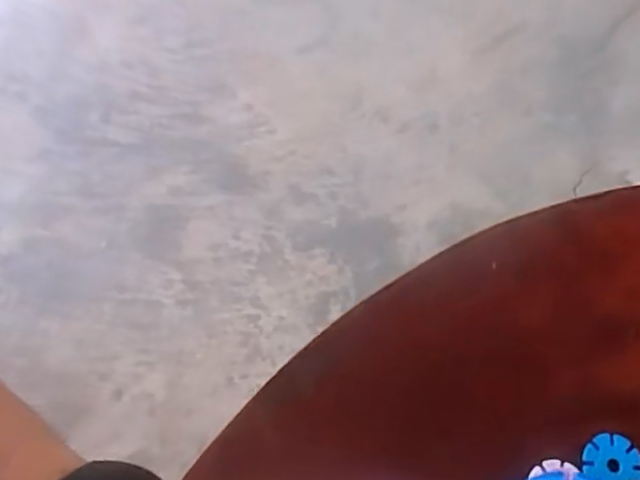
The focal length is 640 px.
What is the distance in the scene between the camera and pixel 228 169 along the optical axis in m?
1.067

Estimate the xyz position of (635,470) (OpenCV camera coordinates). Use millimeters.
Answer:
(163, 119, 312)

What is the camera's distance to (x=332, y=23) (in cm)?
122.1

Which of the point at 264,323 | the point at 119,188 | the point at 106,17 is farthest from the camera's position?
the point at 106,17

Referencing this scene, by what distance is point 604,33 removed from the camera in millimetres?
1180

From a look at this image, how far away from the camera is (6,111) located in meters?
1.128

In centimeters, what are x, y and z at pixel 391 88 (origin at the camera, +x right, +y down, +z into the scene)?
(13.1, -27.0, 113.4)

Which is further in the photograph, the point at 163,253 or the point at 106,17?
the point at 106,17

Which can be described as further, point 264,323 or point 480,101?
point 480,101

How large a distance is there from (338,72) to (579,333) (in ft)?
2.974

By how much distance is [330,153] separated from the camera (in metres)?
1.070

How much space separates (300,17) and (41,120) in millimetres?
475

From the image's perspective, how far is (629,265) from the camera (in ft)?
1.188

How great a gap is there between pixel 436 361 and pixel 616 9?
1132 millimetres

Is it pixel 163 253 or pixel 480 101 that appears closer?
pixel 163 253

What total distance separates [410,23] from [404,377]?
1.007 meters

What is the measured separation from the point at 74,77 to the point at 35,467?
3.320 feet

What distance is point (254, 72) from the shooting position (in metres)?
1.158

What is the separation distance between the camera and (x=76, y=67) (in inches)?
45.71

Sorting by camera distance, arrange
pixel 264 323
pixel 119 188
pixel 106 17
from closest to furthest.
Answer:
pixel 264 323 < pixel 119 188 < pixel 106 17

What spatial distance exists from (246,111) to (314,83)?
0.431 feet

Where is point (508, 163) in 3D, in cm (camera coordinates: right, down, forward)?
(31.4, -12.8, 102.3)

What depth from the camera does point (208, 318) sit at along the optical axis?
0.951 metres
